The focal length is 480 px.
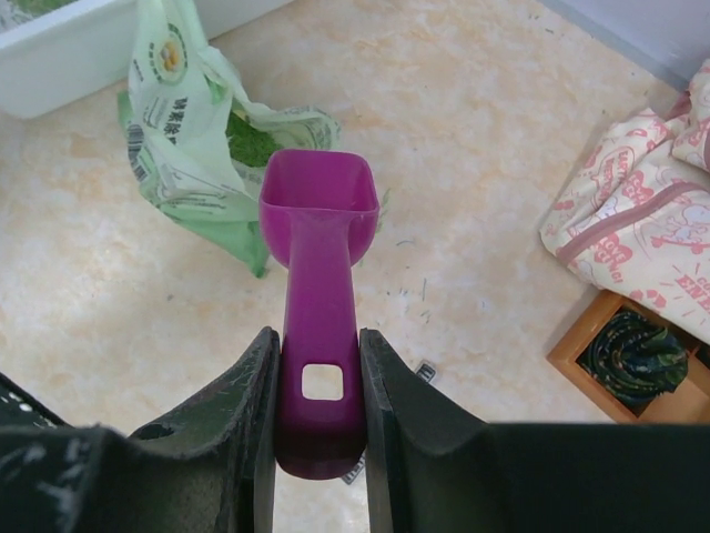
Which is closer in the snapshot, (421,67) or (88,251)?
(88,251)

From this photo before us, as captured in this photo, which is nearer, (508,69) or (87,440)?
(87,440)

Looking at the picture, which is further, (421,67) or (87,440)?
(421,67)

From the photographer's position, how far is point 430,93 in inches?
22.01

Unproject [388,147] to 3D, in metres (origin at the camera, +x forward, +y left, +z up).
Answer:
(0.547, -0.038, 0.135)

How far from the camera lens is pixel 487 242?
0.54 metres

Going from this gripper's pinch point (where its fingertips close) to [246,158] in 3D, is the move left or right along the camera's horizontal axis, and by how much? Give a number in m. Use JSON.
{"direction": "left", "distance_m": 0.082}

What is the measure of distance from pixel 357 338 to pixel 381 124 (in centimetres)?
45.1

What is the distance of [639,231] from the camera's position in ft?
1.48

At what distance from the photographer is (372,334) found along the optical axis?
0.14 meters

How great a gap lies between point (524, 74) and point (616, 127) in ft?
0.40

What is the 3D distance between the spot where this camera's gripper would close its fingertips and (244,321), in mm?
379

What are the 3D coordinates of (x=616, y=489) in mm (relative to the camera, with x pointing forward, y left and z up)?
(32, -17, -15)

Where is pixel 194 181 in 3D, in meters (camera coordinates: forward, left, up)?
(0.388, 0.131, 0.069)

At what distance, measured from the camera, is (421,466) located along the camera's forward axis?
2.12 inches

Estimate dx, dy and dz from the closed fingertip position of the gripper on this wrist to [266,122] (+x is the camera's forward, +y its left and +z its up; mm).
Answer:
(202, 56, 127)

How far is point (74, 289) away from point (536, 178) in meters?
0.53

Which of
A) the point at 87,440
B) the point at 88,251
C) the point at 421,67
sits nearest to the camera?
the point at 87,440

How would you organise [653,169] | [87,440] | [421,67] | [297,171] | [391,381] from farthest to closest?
1. [421,67]
2. [653,169]
3. [297,171]
4. [391,381]
5. [87,440]

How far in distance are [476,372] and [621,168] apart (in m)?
0.26

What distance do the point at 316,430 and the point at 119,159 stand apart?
1.676 ft

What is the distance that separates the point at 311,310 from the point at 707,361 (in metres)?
0.49

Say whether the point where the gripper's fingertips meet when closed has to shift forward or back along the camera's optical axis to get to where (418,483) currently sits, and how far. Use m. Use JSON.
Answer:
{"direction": "back", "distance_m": 0.093}

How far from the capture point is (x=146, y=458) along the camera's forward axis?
41mm

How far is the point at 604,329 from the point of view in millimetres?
482

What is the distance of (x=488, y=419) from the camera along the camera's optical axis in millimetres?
510

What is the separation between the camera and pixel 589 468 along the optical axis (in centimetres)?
3.3
